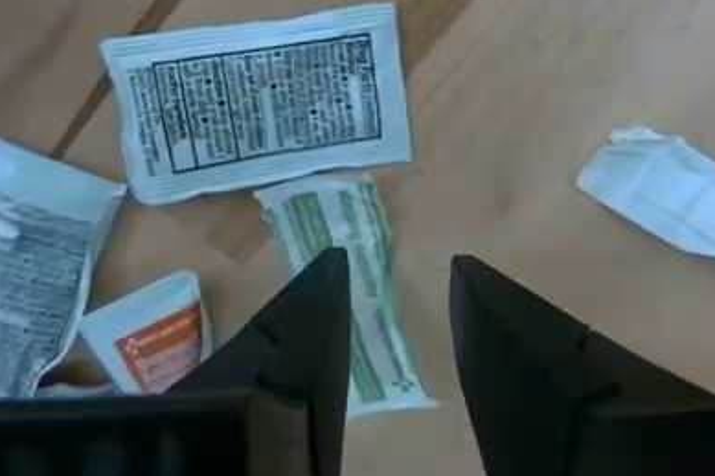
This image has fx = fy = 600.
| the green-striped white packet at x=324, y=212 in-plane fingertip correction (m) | left: 0.016 / up: 0.005 |
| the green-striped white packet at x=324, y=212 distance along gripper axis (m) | 0.019 |
